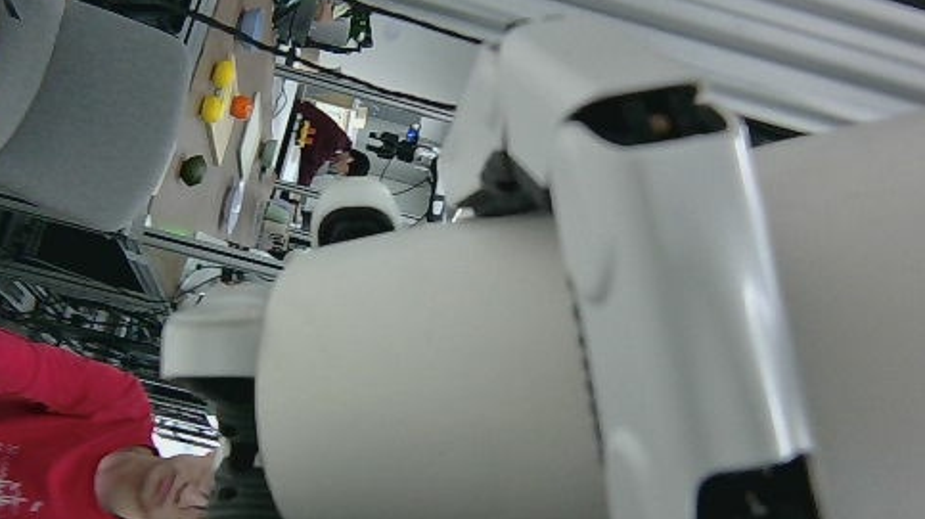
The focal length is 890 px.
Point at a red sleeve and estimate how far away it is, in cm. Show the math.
Pixel: (73, 383)
Edges: (29, 398), (47, 345)
Span in the image = √((47 - 29)² + (398 - 345)²) = 56 px
Actual span ≈ 7.2 cm
Distance = focal length × actual span / span in the image = 890 × 7.2 / 56 = 114.4 cm
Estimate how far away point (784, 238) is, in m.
0.090
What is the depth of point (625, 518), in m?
0.079
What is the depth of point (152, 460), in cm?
116.3
